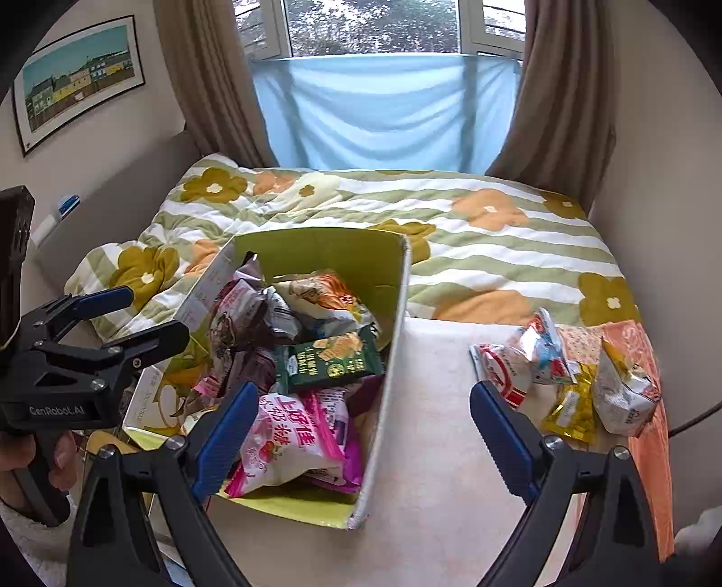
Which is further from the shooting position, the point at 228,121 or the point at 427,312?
the point at 228,121

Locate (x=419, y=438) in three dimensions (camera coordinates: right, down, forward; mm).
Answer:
(69, 152, 290)

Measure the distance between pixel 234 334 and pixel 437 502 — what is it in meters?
0.274

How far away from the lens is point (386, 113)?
1.200 metres

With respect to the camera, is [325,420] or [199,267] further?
[199,267]

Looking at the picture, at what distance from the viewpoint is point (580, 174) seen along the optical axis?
3.098ft

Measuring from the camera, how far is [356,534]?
218 millimetres

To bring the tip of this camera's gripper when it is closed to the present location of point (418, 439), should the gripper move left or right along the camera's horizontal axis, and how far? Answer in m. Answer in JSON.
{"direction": "right", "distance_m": 0.067}

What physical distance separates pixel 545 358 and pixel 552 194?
116.4 cm

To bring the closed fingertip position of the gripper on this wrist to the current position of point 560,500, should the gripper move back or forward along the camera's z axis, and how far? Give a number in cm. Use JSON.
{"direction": "back", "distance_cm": 8.3}

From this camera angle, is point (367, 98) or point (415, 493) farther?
point (367, 98)

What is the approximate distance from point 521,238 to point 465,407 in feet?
2.390

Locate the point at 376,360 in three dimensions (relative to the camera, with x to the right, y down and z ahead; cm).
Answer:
(1.5, 5.0, 25.9)

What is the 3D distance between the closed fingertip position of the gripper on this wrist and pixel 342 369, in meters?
0.121

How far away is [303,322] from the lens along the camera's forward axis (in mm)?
303

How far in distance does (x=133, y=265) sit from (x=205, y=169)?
0.640 metres

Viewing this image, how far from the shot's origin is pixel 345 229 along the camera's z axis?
0.358 metres

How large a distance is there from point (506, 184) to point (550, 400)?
1.070 metres

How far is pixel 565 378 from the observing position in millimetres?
239

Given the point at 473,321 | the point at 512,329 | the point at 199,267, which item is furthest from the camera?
the point at 199,267

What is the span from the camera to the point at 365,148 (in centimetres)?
136.4

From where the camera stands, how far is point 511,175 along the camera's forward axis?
44.46 inches

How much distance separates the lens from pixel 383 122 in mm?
1239

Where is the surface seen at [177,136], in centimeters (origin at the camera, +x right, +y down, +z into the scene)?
(-103.3, -96.5, 107.9)

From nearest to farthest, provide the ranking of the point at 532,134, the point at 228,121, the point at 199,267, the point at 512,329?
1. the point at 512,329
2. the point at 199,267
3. the point at 532,134
4. the point at 228,121

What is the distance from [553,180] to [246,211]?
4.889 feet

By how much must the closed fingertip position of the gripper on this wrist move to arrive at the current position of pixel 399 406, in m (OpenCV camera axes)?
(0.046, 0.084, 0.192)
